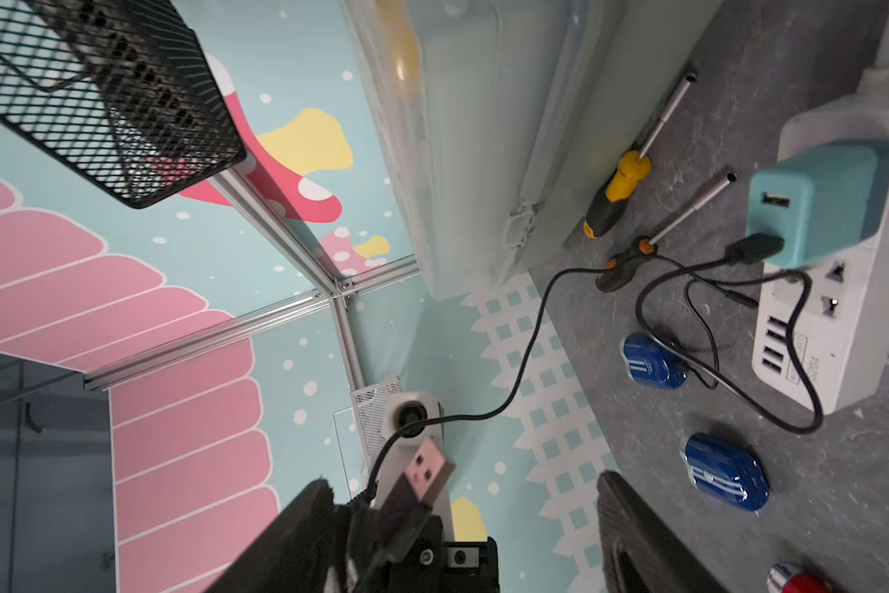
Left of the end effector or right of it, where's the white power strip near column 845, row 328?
right

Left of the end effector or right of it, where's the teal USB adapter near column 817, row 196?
right

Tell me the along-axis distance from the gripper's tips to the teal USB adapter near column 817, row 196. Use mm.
85

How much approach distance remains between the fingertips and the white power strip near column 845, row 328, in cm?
10.0

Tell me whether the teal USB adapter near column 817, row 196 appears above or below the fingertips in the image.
above

